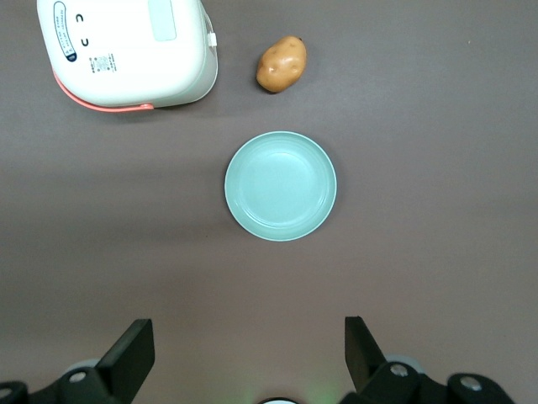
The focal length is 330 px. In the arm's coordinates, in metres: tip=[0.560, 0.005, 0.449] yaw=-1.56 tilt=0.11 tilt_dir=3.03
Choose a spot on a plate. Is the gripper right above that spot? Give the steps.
Plate: pixel (281, 177)
Going straight down, the gripper lands at: (271, 174)
Error right in the image ≈ 0.018 m
Error up in the image ≈ -0.004 m
Image right, in the arm's axes = (cos(yaw), sin(yaw)) = (cos(-1.56), sin(-1.56)) = (0.011, -1.000)
Image up, in the arm's axes = (-sin(yaw), cos(yaw)) = (1.000, 0.011)
Move = error right · image right + error up · image up = 0.018 · (0.011, -1.000) + (-0.004) · (1.000, 0.011) = (-0.004, -0.018) m
Target = tip + move = (0.560, 0.005) + (-0.004, -0.018) = (0.556, -0.013) m
Length of the move = √((-0.004)² + (-0.018)²) = 0.018 m
Lined up (within 0.02 m)? 0.018 < 0.02, so yes
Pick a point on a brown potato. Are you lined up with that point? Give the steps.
Brown potato: pixel (282, 63)
Going straight down, the gripper lands at: (271, 174)
Error right in the image ≈ 0.023 m
Error up in the image ≈ 0.181 m
Image right, in the arm's axes = (cos(yaw), sin(yaw)) = (cos(-1.56), sin(-1.56)) = (0.011, -1.000)
Image up, in the arm's axes = (-sin(yaw), cos(yaw)) = (1.000, 0.011)
Move = error right · image right + error up · image up = 0.023 · (0.011, -1.000) + 0.181 · (1.000, 0.011) = (0.181, -0.021) m
Target = tip + move = (0.560, 0.005) + (0.181, -0.021) = (0.741, -0.016) m
Length of the move = √(0.181² + (-0.021)²) = 0.182 m
Lined up (within 0.02 m)? 0.182 ≥ 0.02, so no
